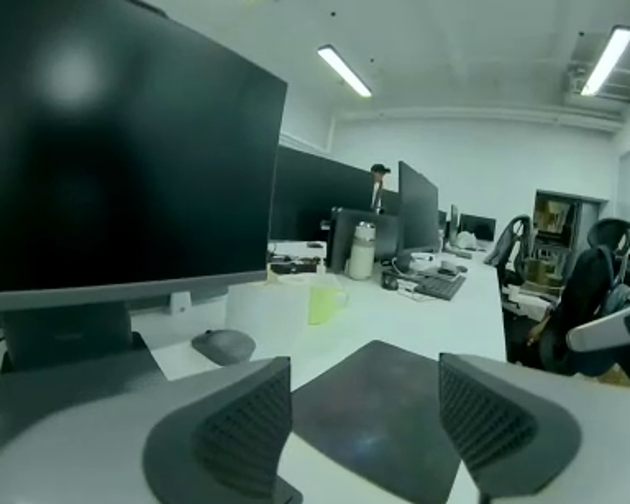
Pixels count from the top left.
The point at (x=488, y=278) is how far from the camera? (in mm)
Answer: about 1075 mm
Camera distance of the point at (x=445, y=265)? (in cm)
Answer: about 99.0 cm
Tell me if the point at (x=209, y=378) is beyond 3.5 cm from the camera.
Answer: yes
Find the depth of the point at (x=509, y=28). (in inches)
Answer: about 66.9 in
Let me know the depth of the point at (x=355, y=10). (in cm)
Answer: about 229.1 cm
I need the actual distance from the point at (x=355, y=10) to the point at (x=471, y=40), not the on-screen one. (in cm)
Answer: about 159.3 cm
